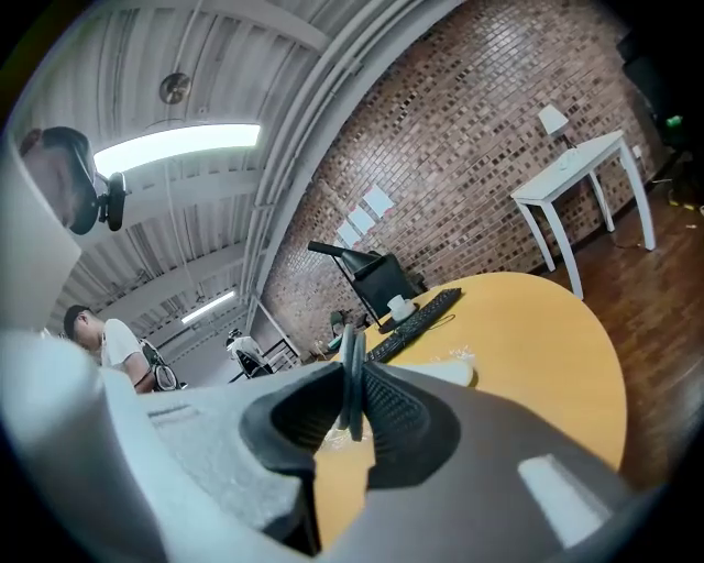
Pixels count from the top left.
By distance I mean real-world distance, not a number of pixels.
Question: How far off is the point at (242, 145) from the point at (321, 179)? Roughly is fine.
Answer: Approximately 1.0 metres.

Question: Where along the depth axis is the point at (358, 280), counting from the camera? Roughly is fine.
Answer: Approximately 1.7 metres.

Question: depth from camera for the point at (210, 272)
Roughly is fine.
Answer: Approximately 2.3 metres.

Question: Where along the depth axis is the point at (276, 323), counting from the camera? Roughly is fine.
Answer: Approximately 4.5 metres.

Question: Let me know how far beyond the point at (242, 145) the point at (271, 296) sits along the viewing direction. Roughly is fine.
Answer: Approximately 3.0 metres.

Question: Measure the point at (276, 323) to the point at (358, 280), straight line. Roughly is fine.
Answer: Approximately 3.8 metres.

Question: Judge whether the point at (299, 299) lies more than 1.8 metres away from the camera.
Answer: Yes.

Question: Give an estimate of the distance between the point at (210, 272) and the point at (271, 296). Roughly is fine.
Answer: Approximately 1.8 metres.

